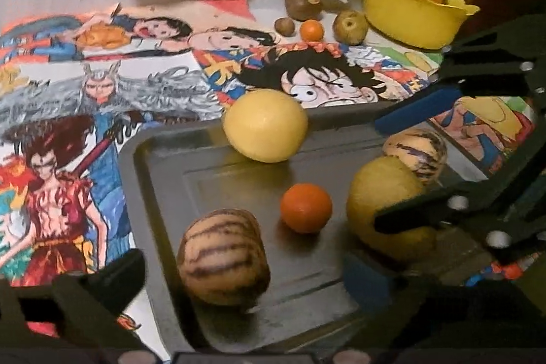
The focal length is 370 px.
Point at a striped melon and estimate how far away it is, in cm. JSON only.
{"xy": [223, 262], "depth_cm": 16.0}
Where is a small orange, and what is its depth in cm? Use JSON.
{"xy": [305, 207], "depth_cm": 22.8}
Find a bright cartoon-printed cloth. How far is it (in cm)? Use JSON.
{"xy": [43, 130], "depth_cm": 26.7}
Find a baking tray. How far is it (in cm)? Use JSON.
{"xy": [161, 217], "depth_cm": 23.5}
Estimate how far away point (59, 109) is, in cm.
29.4
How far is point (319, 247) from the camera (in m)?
0.234
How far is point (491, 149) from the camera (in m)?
0.317
